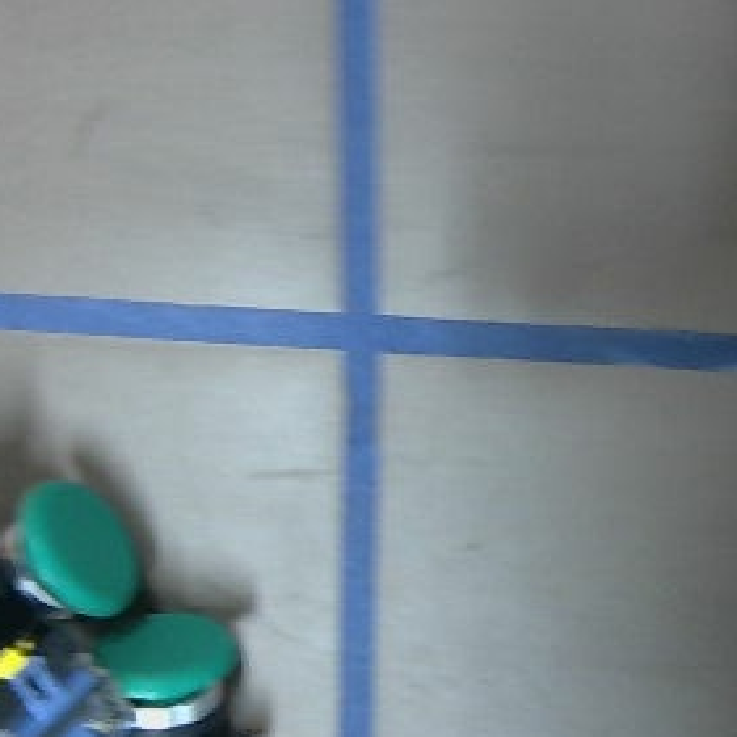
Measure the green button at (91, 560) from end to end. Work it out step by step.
Actual size ≈ 3.8 cm
Opposite edges: (26, 495), (130, 599)
Size in the image = √((130 - 26)² + (599 - 495)²) = 147 px
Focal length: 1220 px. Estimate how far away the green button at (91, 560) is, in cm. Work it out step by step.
Distance from the camera = focal length × actual size / size in the image = 1220 × 3.8 / 147 = 31.5 cm
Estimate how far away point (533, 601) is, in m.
0.34
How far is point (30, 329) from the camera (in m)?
0.33
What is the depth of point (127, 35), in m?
0.31
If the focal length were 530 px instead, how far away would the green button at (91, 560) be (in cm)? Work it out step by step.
Distance from the camera = focal length × actual size / size in the image = 530 × 3.8 / 147 = 13.7 cm
